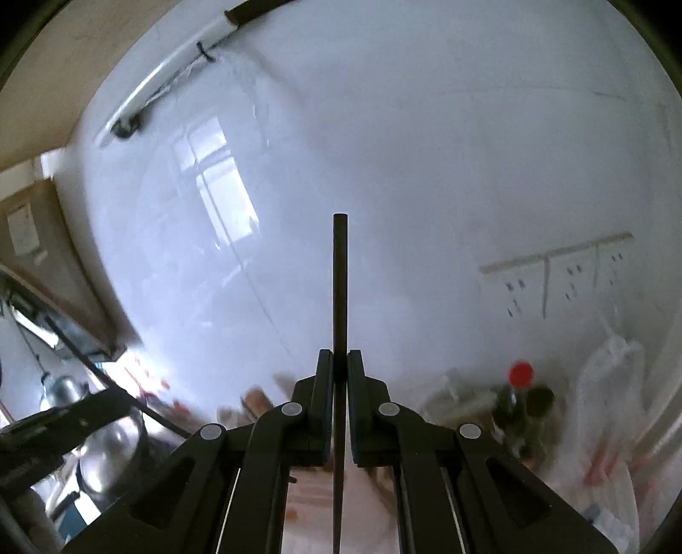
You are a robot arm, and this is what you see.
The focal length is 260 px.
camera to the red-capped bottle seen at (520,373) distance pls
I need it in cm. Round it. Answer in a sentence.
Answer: The range from the camera to the red-capped bottle seen at (520,373) is 27cm.
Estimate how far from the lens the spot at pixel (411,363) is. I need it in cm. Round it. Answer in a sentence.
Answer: The estimated depth of the spot at pixel (411,363) from the camera is 35cm.
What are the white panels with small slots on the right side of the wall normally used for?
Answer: Plugging in electrical appliances
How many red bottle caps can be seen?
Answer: There is one red bottle cap.
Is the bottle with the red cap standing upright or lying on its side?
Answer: It is standing upright.
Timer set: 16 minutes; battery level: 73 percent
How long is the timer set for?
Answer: The timer is set for 16 minutes.
